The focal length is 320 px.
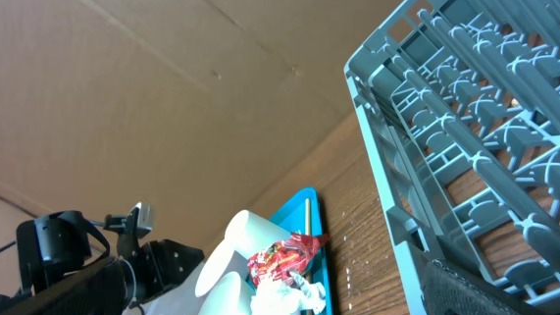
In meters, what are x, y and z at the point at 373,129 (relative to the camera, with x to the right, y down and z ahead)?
(0.086, -0.026, 0.298)

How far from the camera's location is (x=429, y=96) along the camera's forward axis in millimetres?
273

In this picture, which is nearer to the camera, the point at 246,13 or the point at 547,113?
the point at 547,113

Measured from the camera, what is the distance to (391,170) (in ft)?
0.818

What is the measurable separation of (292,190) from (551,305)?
1.482ft

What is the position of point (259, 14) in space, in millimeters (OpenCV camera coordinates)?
(-34, -235, 522)

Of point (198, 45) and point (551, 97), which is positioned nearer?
point (551, 97)

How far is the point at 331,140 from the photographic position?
2.006 ft

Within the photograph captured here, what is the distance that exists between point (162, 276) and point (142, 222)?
0.082m

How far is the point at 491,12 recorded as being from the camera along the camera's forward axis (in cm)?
36.6

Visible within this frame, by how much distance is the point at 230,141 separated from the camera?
0.658 m

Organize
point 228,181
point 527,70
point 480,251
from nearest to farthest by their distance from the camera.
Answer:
point 527,70 < point 480,251 < point 228,181

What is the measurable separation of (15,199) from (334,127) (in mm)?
795

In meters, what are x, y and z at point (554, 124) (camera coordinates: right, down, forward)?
(0.192, -0.023, 0.224)

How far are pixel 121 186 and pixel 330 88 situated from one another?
0.522 meters

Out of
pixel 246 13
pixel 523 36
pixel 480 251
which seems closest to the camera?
pixel 480 251

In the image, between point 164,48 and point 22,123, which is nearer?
point 164,48

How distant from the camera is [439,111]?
0.913 ft

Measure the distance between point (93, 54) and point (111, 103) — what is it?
0.096 meters

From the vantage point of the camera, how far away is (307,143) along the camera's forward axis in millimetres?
654

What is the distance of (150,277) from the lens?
0.404 metres

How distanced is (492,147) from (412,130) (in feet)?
0.369

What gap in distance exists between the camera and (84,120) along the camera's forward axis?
64.0 centimetres
